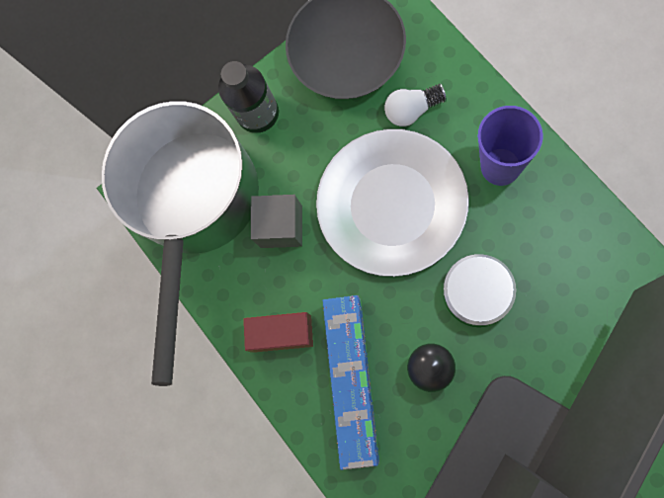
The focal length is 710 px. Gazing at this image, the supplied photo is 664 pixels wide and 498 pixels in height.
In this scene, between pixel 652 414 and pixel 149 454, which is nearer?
pixel 652 414

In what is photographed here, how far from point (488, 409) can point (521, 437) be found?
0.05 meters

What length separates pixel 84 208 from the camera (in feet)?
6.46

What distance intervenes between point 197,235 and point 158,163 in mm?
165

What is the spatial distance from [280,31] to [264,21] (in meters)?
0.08

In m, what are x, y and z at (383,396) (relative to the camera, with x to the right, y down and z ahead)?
(0.063, 0.178, 0.856)

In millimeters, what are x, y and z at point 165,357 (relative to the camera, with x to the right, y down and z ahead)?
(-180, 117, 780)

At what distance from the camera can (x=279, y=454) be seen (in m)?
1.76

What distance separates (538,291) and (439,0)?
1.33m

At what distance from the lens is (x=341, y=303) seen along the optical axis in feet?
2.78

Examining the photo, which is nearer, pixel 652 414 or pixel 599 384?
pixel 652 414

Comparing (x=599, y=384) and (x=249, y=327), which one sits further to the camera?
(x=249, y=327)

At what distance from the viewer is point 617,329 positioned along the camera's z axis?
731mm

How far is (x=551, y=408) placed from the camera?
2.679 ft

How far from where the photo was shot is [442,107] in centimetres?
92.1

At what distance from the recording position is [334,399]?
0.83 meters

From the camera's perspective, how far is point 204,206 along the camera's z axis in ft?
3.06
